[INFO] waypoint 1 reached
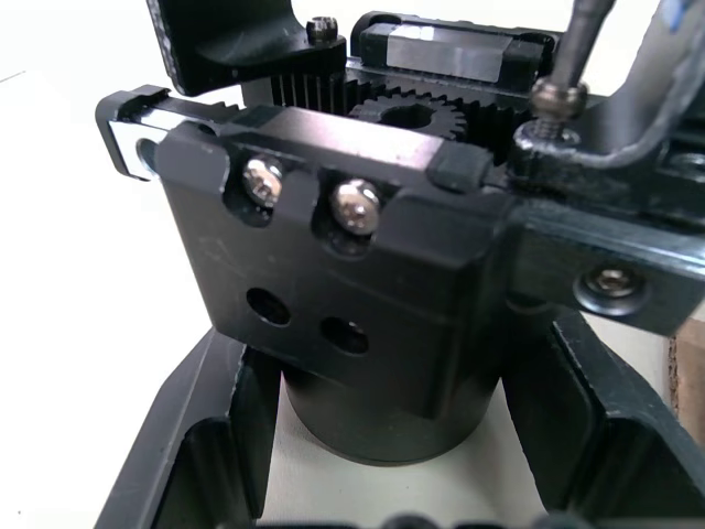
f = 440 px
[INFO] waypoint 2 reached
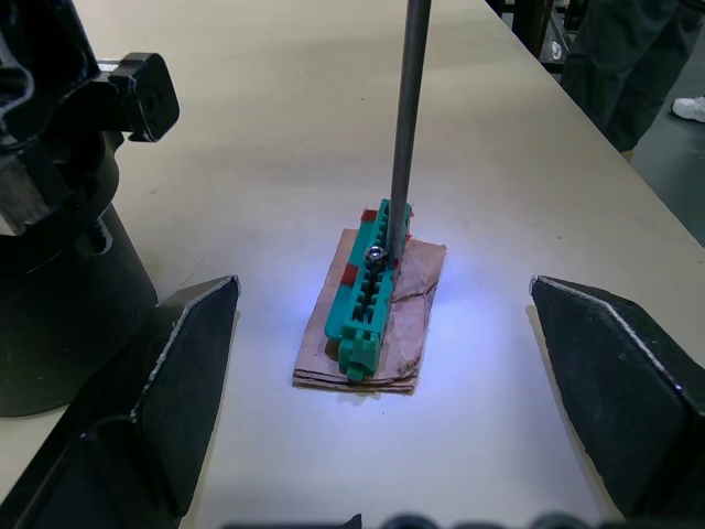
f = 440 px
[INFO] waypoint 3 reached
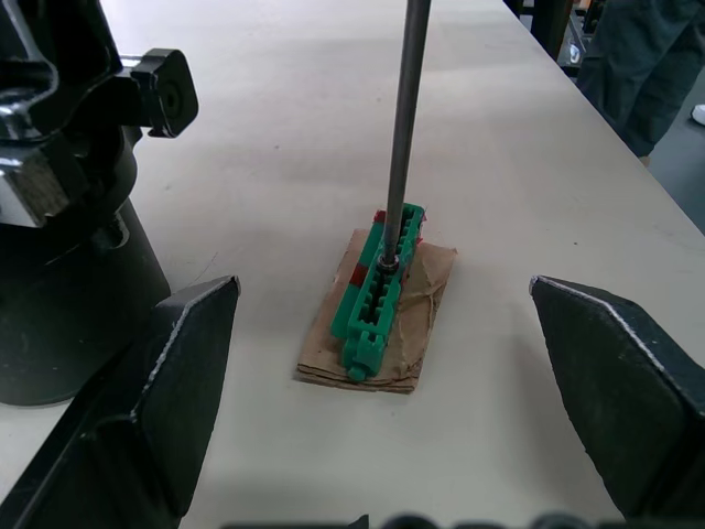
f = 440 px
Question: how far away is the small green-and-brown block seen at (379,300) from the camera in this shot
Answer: 9.7cm

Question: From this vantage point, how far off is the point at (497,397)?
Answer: 9.1cm

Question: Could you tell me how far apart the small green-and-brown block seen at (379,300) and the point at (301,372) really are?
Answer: 2.4cm

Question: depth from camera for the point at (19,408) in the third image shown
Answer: 9.3cm

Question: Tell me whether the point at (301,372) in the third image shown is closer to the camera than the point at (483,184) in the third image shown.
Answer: yes

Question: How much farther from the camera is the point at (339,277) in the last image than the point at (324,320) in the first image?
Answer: 6.7cm

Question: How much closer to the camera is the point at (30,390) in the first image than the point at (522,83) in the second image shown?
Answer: 11.0cm

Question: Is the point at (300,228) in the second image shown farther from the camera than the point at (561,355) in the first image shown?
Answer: yes

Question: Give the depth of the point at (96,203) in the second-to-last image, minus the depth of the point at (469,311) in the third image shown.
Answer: -3.2cm

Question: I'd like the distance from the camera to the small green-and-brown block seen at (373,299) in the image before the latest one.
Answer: 9.6cm

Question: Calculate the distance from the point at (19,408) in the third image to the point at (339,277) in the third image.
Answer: 7.8cm

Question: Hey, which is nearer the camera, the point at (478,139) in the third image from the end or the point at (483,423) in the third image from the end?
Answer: the point at (478,139) in the third image from the end

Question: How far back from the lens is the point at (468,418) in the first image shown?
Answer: 7.5cm

